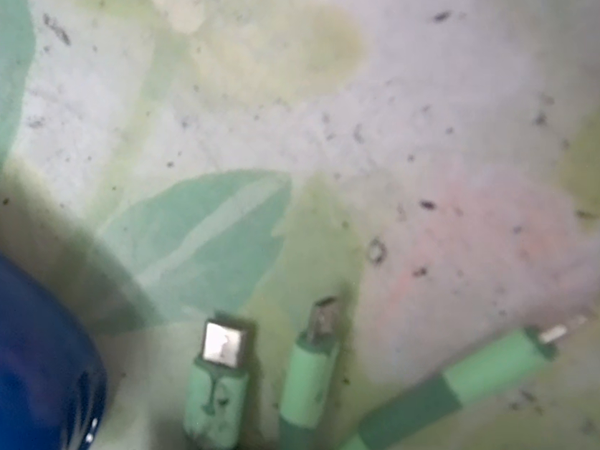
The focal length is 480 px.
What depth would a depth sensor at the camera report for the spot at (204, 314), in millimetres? 90mm
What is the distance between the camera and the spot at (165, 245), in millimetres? 88mm
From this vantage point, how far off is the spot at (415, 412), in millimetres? 89mm
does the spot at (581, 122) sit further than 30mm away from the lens yes
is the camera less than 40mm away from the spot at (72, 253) no
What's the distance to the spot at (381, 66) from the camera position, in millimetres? 79mm
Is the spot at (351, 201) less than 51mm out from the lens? no
